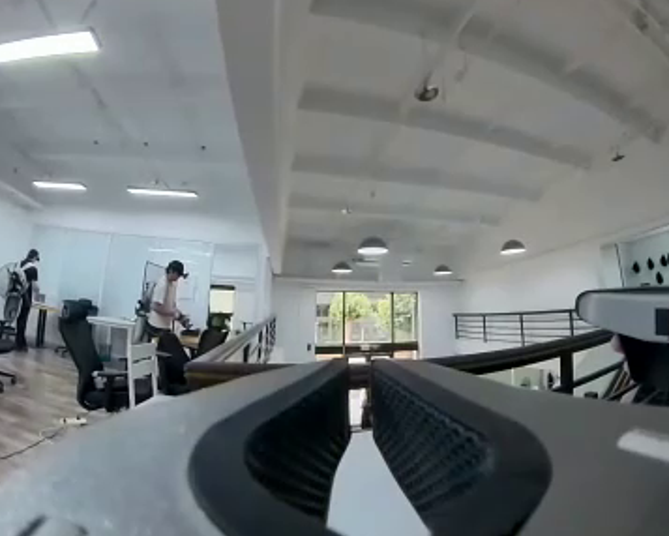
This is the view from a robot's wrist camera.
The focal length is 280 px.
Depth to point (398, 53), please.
2.23 meters
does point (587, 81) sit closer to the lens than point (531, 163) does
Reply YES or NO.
YES
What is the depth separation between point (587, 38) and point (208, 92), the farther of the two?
1.22 meters
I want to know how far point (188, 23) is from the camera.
1.86 meters
